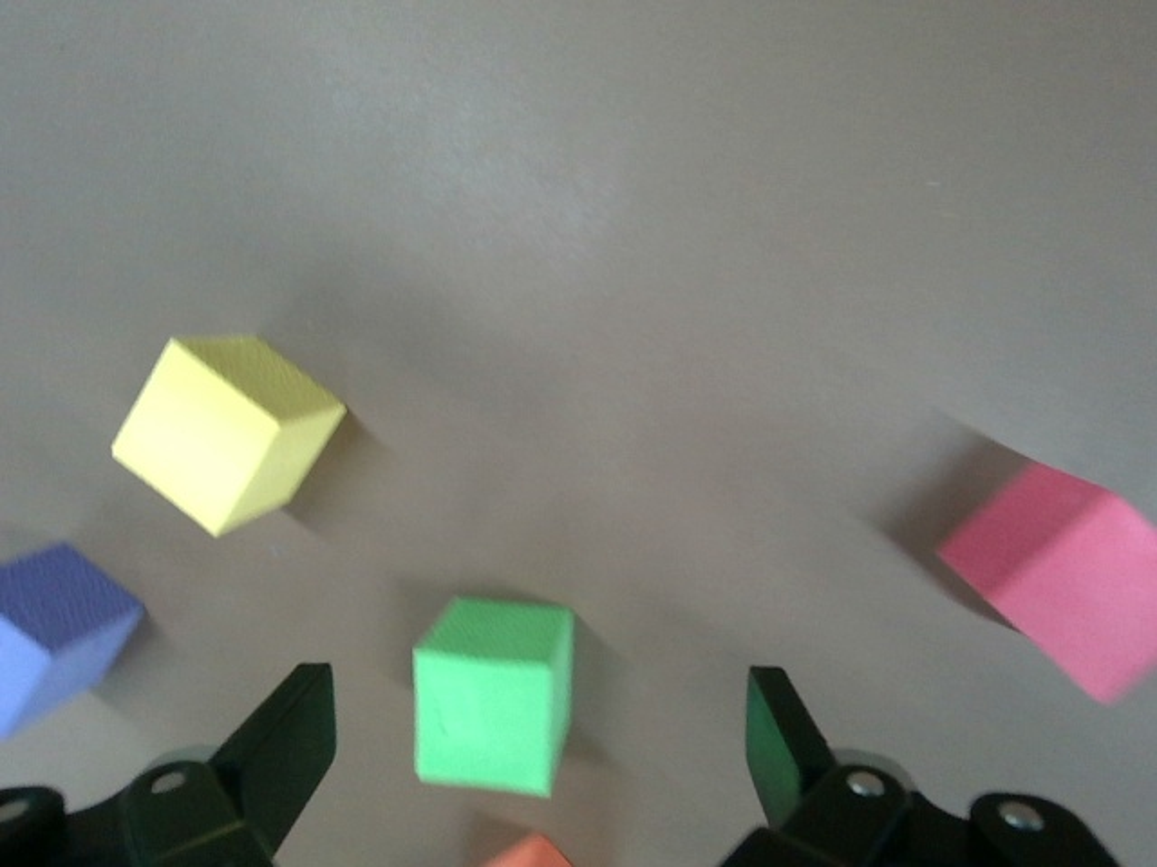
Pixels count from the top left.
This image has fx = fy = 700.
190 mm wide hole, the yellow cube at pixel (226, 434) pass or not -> Yes
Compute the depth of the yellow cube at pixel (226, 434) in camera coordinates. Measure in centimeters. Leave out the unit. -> 30
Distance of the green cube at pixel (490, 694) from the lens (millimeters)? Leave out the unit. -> 301
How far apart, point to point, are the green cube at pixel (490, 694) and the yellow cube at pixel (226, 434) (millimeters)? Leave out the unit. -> 159
